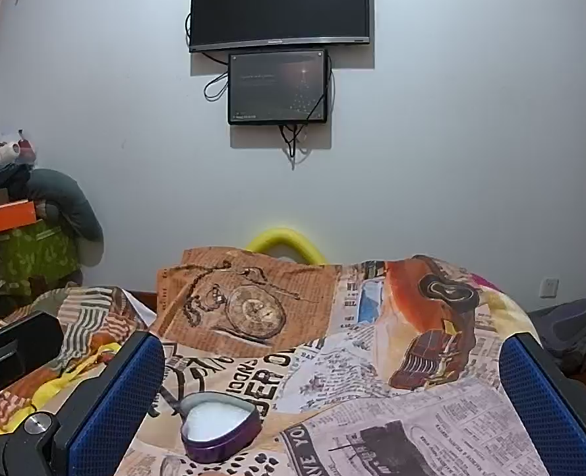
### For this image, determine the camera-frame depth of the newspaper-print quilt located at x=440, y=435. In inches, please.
16.8 inches.

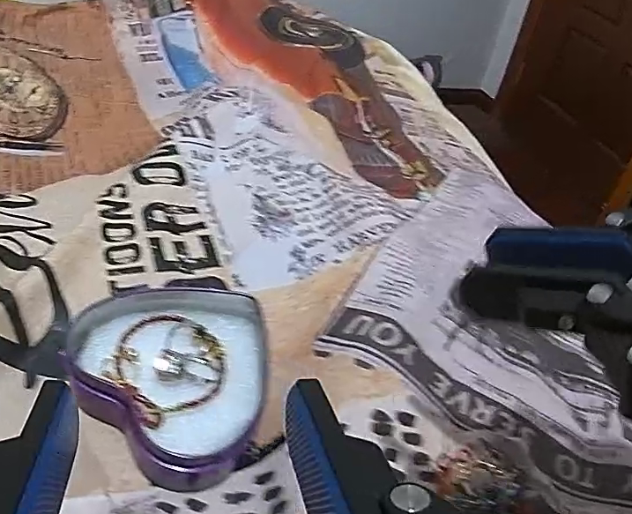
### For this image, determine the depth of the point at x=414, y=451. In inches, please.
9.4 inches.

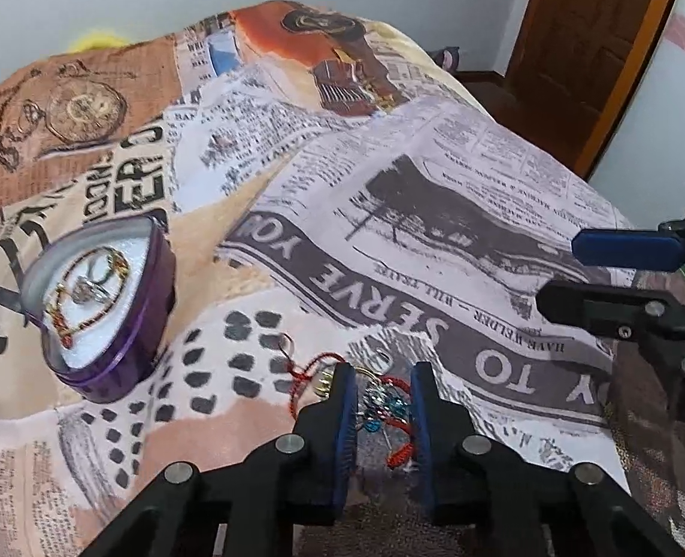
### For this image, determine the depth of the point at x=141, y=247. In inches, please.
7.3 inches.

